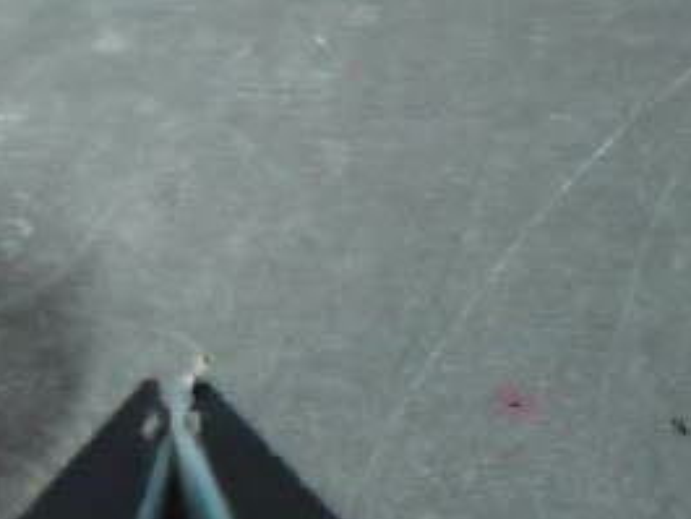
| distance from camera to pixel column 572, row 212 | 0.36 m. |
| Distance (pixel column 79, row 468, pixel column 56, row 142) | 0.31 m. |
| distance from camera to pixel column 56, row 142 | 0.40 m. |
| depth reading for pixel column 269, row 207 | 0.37 m. |
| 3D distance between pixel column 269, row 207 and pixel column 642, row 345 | 0.12 m. |
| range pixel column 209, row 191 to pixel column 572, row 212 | 0.11 m. |
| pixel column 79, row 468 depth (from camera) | 0.10 m. |
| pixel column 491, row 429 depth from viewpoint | 0.29 m. |
